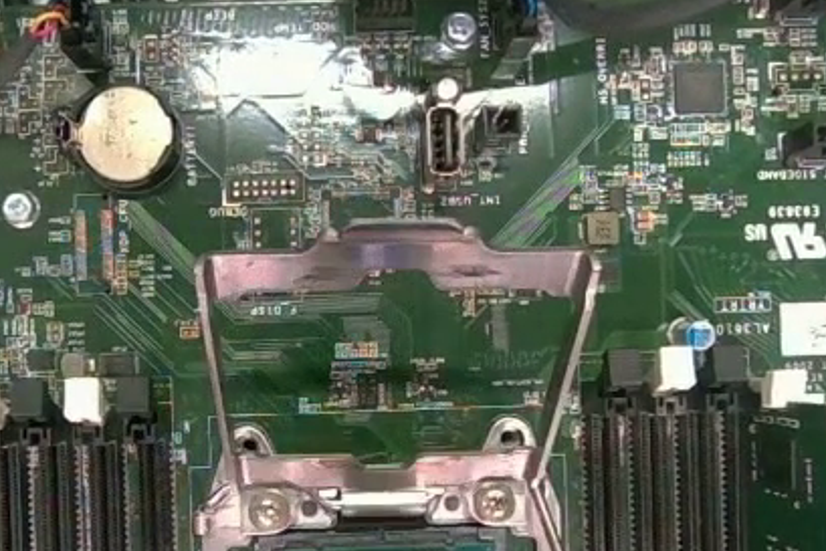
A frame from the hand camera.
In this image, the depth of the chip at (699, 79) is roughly 17.3 cm.
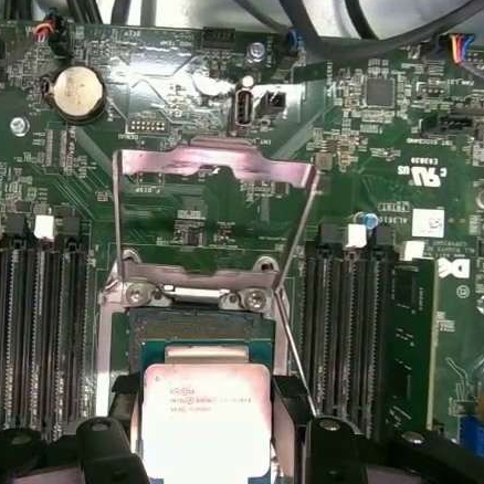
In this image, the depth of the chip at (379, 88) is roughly 18.0 cm.
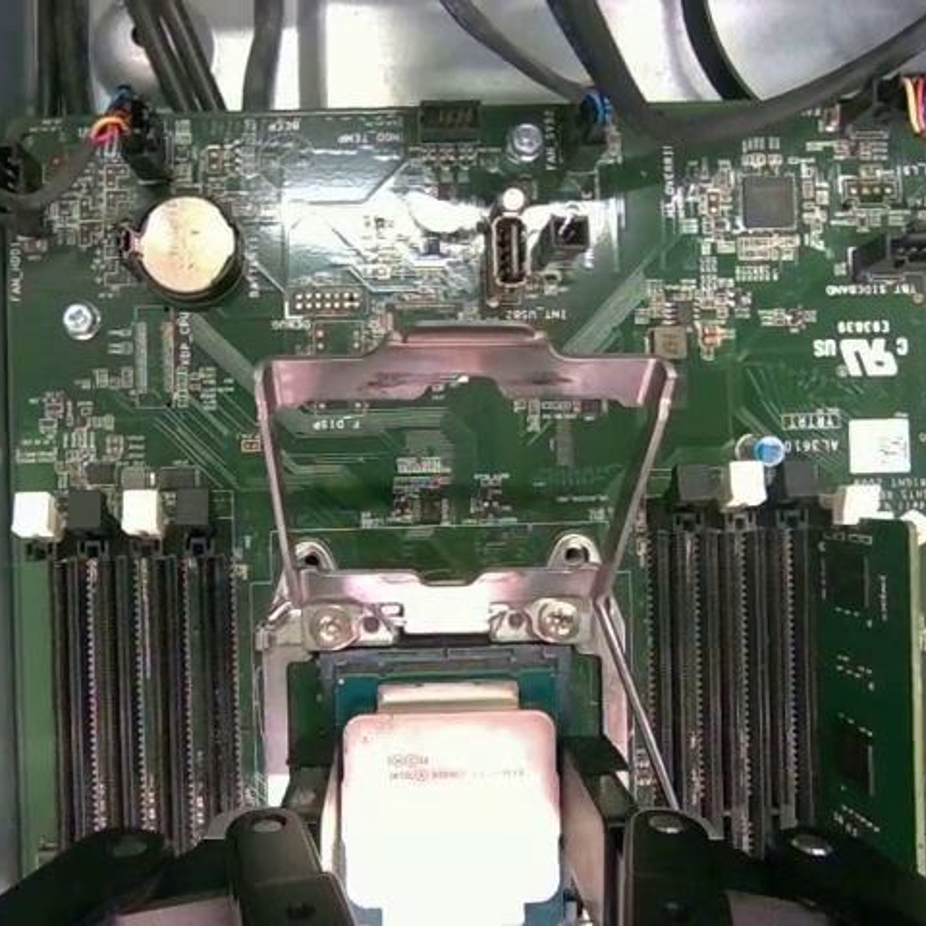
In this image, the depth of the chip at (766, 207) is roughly 16.3 cm.
